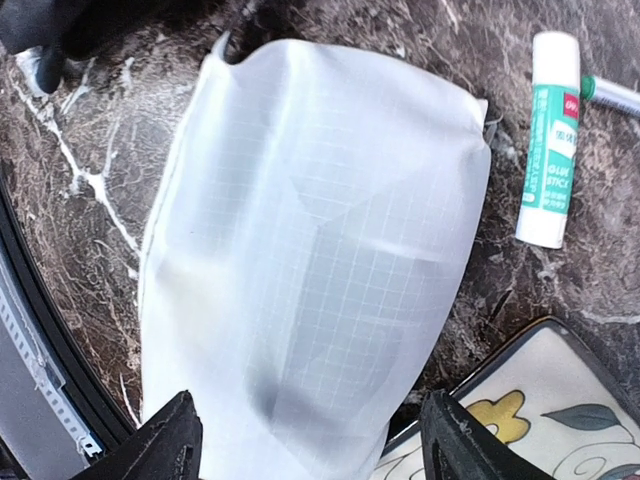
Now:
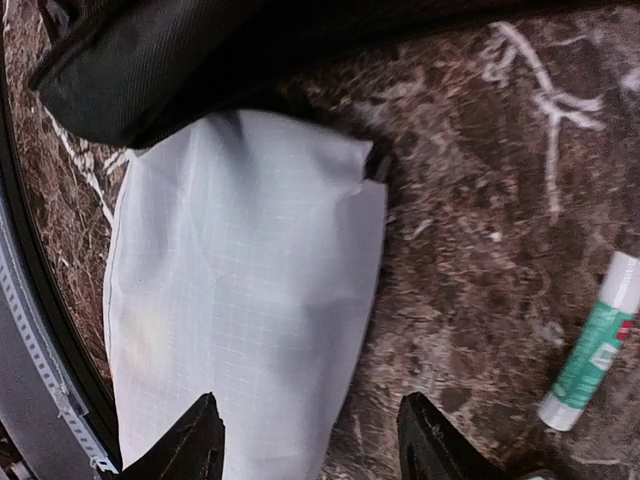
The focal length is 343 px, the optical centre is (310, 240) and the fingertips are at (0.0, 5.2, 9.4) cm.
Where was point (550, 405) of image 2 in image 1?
[523, 219]
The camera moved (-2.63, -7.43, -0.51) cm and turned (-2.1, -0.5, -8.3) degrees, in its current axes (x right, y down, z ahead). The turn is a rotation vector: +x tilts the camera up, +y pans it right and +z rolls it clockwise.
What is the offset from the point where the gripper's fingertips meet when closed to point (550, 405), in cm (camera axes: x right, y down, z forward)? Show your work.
In image 1: (523, 219)
Lens distortion: too large to triangulate
Estimated depth: about 11.5 cm
Right of the camera: about 10.7 cm
Down from the camera: about 7.4 cm
Offset = (right, down, depth) - fingertips = (10.7, 7.4, 11.5) - (0.0, 5.2, 9.4) = (10.7, 2.2, 2.1) cm
Would the fingertips close on that exact spot? no
